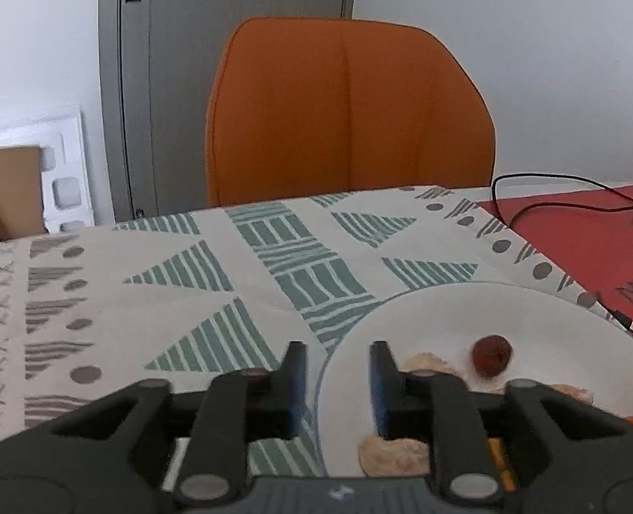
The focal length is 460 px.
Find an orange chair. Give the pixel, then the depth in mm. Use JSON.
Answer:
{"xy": [345, 110], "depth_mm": 677}

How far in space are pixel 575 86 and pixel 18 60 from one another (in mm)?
1528

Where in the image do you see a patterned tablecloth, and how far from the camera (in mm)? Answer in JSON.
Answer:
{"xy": [99, 314], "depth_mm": 273}

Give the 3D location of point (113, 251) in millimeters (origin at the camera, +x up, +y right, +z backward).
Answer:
(3, -159, -335)

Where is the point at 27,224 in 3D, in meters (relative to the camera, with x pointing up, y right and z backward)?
(0.105, -0.988, -1.339)

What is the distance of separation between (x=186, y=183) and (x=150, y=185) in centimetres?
13.0

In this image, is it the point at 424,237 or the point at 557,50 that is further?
the point at 557,50

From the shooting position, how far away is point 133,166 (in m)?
1.467

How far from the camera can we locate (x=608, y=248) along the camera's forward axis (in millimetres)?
412

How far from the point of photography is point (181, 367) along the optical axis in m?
0.245

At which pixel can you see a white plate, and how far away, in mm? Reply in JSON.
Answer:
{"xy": [530, 320], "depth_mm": 257}

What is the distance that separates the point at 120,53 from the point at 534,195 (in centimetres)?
129.3

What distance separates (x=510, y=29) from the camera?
0.885 metres

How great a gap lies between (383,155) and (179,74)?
971 mm

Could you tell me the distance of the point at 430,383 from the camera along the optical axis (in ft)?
0.330

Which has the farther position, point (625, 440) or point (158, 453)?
point (158, 453)

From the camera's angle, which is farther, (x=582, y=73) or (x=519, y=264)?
(x=582, y=73)

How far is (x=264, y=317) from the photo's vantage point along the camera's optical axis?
28.5cm

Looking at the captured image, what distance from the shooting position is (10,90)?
3.803ft

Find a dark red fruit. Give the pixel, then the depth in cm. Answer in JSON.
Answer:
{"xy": [492, 355], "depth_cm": 23.5}

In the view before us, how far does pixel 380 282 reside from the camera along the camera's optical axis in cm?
32.5
